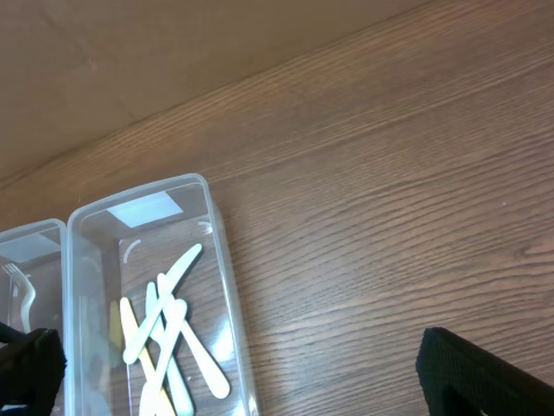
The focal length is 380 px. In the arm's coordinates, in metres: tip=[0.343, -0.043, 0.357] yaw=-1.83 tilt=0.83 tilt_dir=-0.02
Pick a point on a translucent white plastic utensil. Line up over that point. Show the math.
Translucent white plastic utensil: pixel (181, 396)
Where the gripper would land: (316, 350)
Offset right in the image ≈ -0.159 m
Offset up in the image ≈ -0.053 m
Image right, in the arm's axes = (cos(yaw), sin(yaw)) = (cos(-1.83), sin(-1.83)) = (-0.256, -0.967)
Image up, in the arm's axes = (-sin(yaw), cos(yaw)) = (0.967, -0.256)
Move = offset right * image right + offset up * image up = -0.159 * (-0.256, -0.967) + (-0.053) * (0.967, -0.256) = (-0.011, 0.167) m
New position = tip + move = (0.343, -0.043) + (-0.011, 0.167) = (0.332, 0.124) m
Length of the move = sqrt((-0.011)^2 + 0.167^2) = 0.167 m
Lined up to begin with (within 0.02 m)? 0.167 >= 0.02, so no
